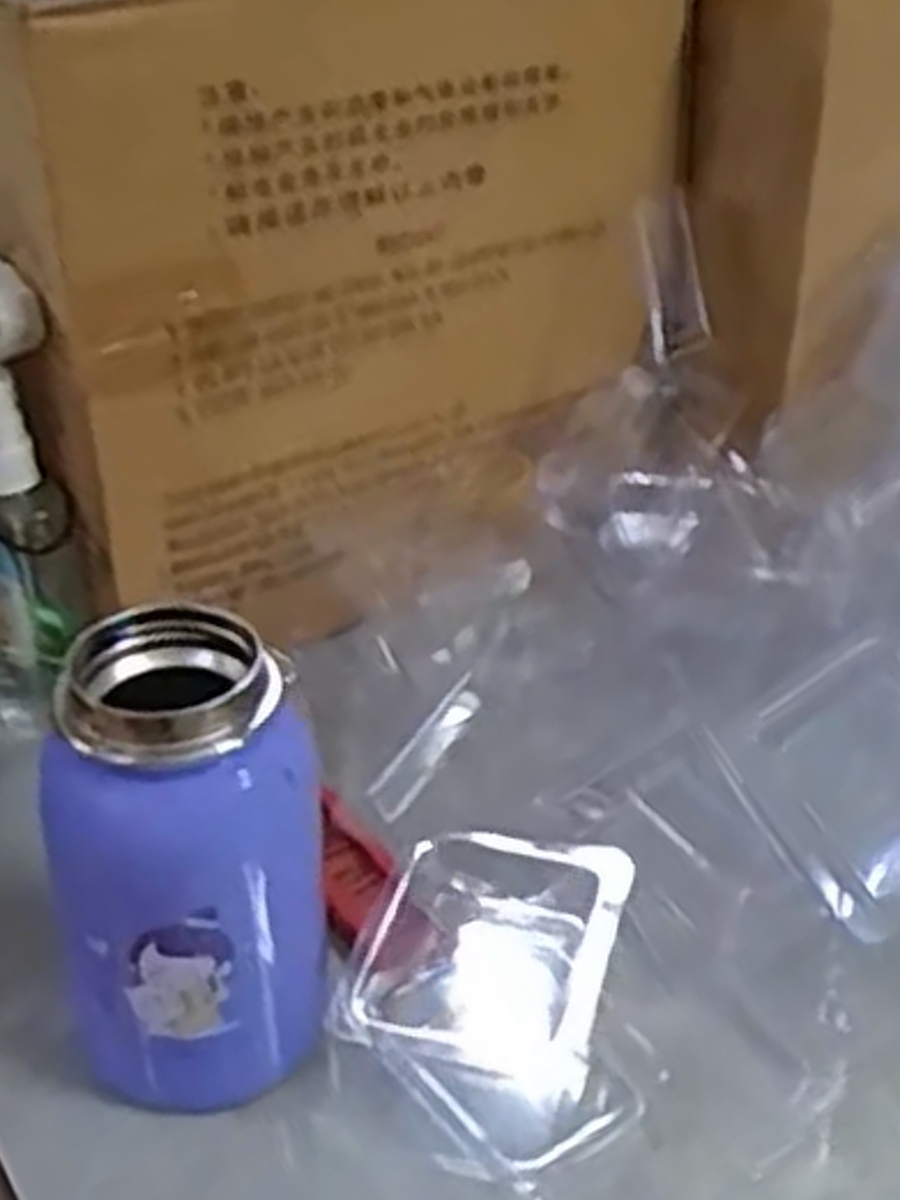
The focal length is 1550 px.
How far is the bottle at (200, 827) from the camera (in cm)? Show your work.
Edges: (173, 604), (190, 1111)
Physical span: about 14.4 cm
Apparent span = sqrt((190 - 173)^2 + (1111 - 604)^2) = 507 px
Distance = focal length * physical span / apparent span = 1550 * 14.4 / 507 = 44.0 cm
